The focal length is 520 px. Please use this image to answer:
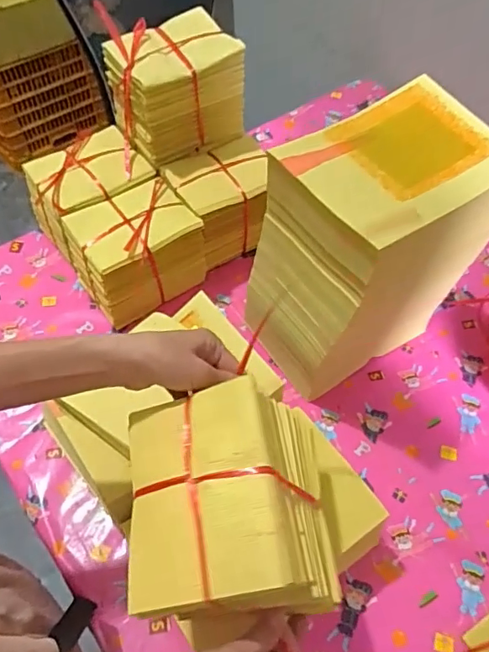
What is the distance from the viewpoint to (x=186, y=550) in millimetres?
364

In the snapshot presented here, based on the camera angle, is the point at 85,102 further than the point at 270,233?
Yes

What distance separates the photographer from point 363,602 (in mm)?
570

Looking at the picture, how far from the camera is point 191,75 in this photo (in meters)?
0.708

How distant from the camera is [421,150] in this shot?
0.545 meters

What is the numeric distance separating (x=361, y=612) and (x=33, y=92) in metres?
1.914

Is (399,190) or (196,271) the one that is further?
(196,271)

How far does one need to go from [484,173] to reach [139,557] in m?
0.483

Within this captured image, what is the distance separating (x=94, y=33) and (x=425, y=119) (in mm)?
1047

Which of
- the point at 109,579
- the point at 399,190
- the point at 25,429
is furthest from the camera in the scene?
the point at 25,429

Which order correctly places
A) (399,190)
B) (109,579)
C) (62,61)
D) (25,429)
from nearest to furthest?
(399,190) → (109,579) → (25,429) → (62,61)

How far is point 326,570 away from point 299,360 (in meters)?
0.289

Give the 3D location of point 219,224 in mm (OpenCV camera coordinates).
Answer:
(-36, -146, 757)

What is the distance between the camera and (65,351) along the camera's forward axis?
0.393 metres

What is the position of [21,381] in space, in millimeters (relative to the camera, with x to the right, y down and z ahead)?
(-169, 43, 389)

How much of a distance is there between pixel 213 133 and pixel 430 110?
34.1cm

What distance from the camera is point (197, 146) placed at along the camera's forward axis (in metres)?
0.800

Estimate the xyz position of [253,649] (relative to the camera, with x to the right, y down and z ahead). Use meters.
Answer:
(0.006, 0.234, 0.360)

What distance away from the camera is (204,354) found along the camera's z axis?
1.449ft

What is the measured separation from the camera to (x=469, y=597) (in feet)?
1.887

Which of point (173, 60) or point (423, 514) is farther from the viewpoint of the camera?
point (173, 60)

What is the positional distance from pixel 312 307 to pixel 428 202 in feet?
0.549

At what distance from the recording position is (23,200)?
1.949 m
